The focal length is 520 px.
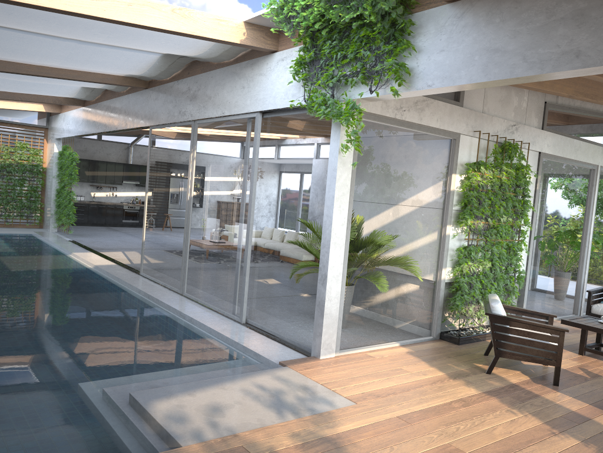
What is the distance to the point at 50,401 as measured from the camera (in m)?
4.15

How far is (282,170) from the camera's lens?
6326 millimetres

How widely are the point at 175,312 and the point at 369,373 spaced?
3.25 meters

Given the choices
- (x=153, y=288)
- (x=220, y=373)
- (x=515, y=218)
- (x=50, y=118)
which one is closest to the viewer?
(x=220, y=373)

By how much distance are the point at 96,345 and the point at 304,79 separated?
366cm

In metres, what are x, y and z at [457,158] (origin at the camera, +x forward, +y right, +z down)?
(6.63, 1.99, -0.86)

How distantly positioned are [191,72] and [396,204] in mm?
4161

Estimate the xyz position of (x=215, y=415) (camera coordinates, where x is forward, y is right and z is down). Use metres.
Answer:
(3.96, -0.65, 1.43)

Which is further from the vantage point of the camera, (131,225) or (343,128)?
(131,225)

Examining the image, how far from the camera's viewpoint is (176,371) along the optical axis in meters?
5.05

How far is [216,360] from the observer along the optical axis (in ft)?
18.0

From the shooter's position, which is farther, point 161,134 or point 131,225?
point 131,225

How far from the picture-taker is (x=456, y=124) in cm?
652

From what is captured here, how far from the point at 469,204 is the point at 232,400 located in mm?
3990

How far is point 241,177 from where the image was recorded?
6.92m

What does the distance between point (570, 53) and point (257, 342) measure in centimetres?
423

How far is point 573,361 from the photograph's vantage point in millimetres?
6261

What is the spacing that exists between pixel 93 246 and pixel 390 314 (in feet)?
30.5

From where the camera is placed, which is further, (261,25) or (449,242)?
(449,242)

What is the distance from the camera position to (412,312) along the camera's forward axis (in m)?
6.46

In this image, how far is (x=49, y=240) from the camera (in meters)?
13.5

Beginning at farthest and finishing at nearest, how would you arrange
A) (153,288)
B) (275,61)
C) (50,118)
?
(50,118) > (153,288) > (275,61)

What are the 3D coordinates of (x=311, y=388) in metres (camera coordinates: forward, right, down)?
(4.69, 0.09, 1.45)
